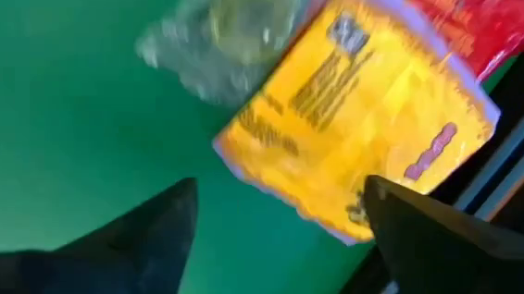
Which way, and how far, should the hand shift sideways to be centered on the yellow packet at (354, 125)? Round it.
1 inch right
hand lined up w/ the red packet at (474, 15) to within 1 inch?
no
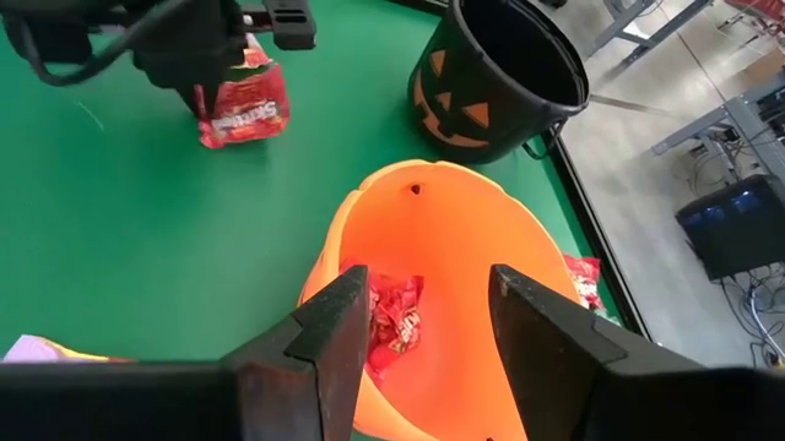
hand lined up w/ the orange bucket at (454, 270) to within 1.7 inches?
no
